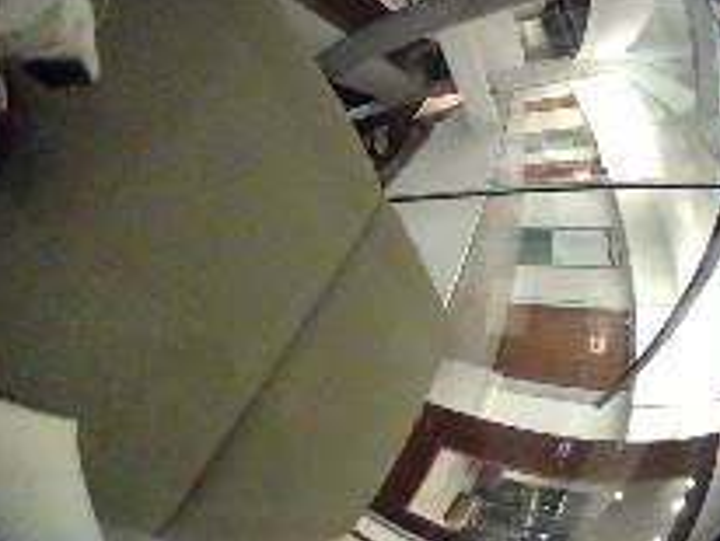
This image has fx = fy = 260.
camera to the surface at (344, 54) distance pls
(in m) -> 3.9
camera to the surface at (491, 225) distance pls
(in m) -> 2.8
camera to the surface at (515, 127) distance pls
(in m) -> 3.9
